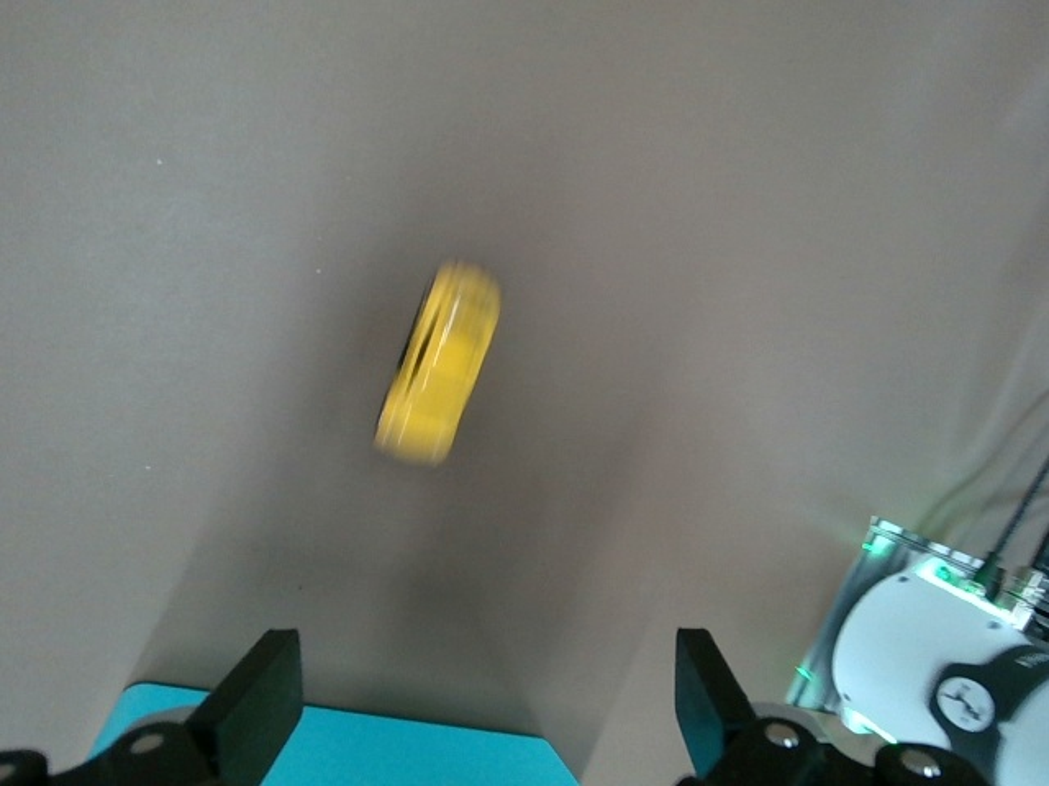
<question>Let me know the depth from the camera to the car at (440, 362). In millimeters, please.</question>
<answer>Estimated at 370mm.</answer>
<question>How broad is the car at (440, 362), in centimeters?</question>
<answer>4.9cm</answer>
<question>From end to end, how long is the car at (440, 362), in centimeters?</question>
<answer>close to 13.1cm</answer>
